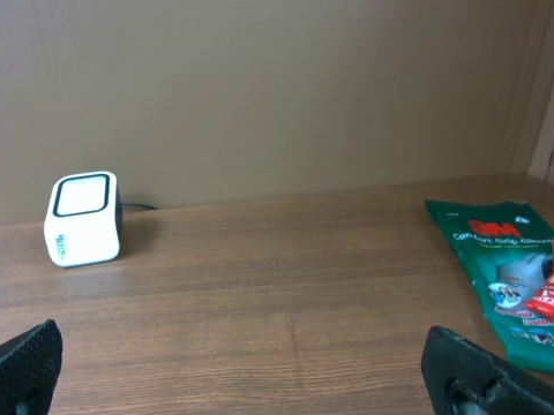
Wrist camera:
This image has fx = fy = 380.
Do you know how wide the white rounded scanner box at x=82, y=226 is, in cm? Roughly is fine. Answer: 10 centimeters
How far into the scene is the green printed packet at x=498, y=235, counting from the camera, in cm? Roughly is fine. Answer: 46 centimeters
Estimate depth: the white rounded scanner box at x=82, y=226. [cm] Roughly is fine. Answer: 48 centimeters
